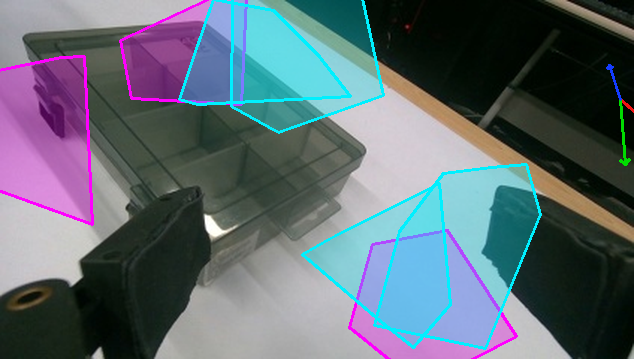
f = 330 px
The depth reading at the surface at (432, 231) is 0.258 m.
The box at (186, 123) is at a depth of 0.220 m.
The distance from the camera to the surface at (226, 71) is 0.280 m.
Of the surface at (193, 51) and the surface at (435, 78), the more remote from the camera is the surface at (435, 78).
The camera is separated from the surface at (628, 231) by 0.369 m.
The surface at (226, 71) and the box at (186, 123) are 0.082 m apart.
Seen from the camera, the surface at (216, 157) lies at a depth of 0.189 m.
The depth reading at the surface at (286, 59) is 0.392 m.
